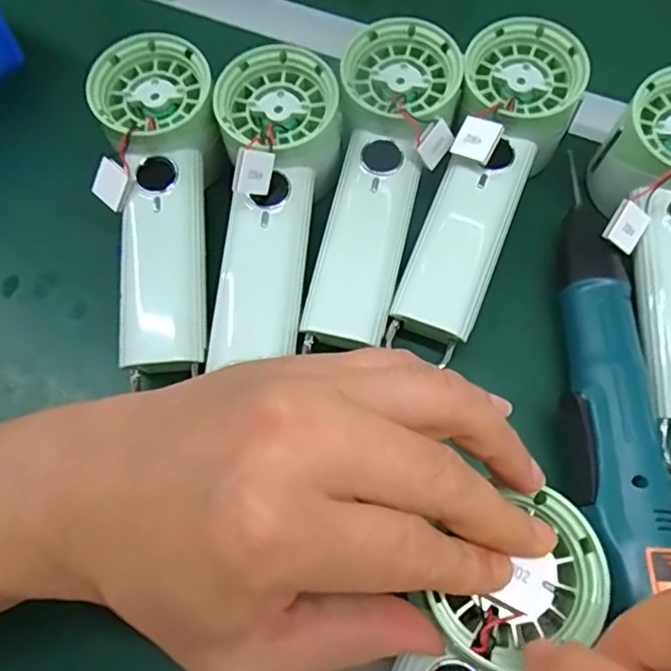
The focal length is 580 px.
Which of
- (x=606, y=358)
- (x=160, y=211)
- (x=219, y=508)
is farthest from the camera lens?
(x=160, y=211)

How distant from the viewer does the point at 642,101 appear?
0.288 metres

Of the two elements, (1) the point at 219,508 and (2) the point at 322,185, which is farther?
(2) the point at 322,185

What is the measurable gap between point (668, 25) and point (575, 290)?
1.182 meters

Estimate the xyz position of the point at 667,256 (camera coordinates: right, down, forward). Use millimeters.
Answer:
(158, -38, 275)

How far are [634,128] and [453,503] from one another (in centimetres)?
22.2

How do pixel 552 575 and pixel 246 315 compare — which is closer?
pixel 552 575

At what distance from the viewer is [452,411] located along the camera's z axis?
0.561 feet

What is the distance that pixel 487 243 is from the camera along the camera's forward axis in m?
0.289

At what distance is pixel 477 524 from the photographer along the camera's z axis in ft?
0.567

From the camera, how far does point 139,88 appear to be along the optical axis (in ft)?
1.005

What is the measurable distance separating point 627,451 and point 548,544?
0.231ft

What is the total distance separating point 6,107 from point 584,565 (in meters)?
0.436

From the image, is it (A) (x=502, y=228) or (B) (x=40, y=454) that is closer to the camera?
(B) (x=40, y=454)

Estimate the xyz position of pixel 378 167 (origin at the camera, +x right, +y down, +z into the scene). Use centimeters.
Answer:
(2.2, -8.7, 29.8)

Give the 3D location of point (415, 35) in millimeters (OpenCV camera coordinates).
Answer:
(43, -160, 309)

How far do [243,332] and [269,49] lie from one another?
15.0 cm

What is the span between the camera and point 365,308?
0.277 metres

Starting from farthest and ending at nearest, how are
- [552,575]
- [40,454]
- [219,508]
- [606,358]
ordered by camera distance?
[606,358] → [552,575] → [40,454] → [219,508]

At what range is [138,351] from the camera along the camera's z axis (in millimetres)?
268

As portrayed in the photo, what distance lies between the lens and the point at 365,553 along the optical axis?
0.479 ft

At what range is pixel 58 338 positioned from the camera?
302mm

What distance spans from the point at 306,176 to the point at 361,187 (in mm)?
29
